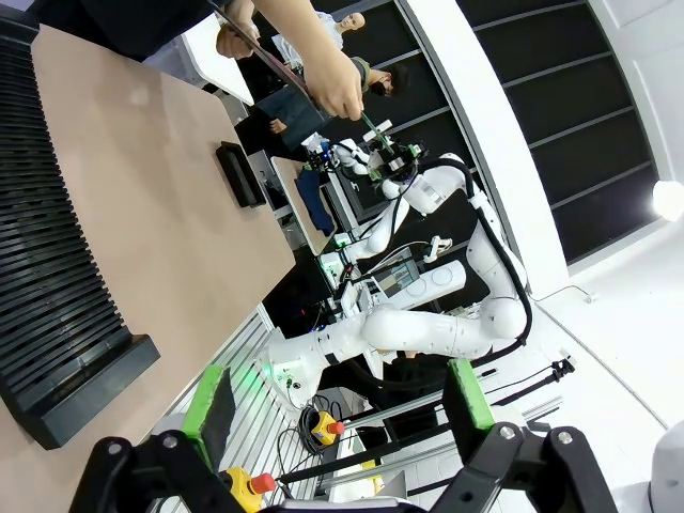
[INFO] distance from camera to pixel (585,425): 242 centimeters
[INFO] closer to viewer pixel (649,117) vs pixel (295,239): pixel (295,239)
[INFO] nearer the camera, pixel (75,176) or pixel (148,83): pixel (75,176)
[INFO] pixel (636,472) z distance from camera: 172 centimeters
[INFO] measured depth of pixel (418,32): 422 centimeters
